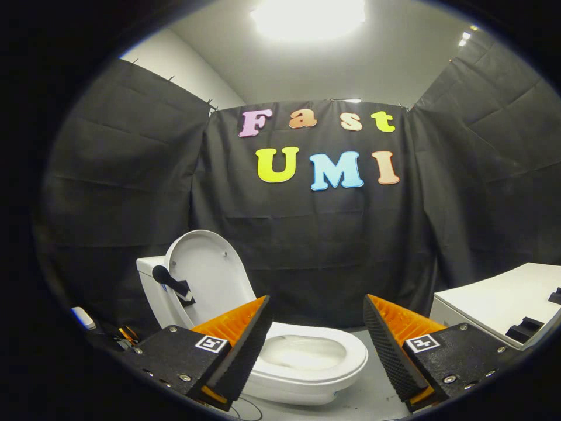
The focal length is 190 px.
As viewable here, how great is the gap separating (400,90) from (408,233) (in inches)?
99.46

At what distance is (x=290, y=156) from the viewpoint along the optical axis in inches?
55.39

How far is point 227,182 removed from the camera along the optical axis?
4.720 ft

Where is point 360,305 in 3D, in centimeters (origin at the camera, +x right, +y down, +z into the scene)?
(47.3, 69.7, 99.6)

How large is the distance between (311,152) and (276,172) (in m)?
0.313

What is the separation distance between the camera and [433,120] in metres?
0.867

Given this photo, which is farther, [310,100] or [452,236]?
[310,100]

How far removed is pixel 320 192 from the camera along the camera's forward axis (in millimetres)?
1249

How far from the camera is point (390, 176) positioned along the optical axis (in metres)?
1.138

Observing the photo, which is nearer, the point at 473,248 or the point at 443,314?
the point at 443,314

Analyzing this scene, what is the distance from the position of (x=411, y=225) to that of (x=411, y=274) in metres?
0.369

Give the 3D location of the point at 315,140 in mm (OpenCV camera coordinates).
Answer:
(252, -633, 1398)

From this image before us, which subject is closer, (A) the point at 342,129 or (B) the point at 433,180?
(B) the point at 433,180

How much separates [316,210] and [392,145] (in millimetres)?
838

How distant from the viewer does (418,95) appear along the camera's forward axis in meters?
1.773

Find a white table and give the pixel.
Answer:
(505, 301)

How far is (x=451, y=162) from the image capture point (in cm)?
73.9

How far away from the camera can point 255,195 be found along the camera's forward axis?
1.361 metres

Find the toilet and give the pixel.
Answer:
(300, 365)
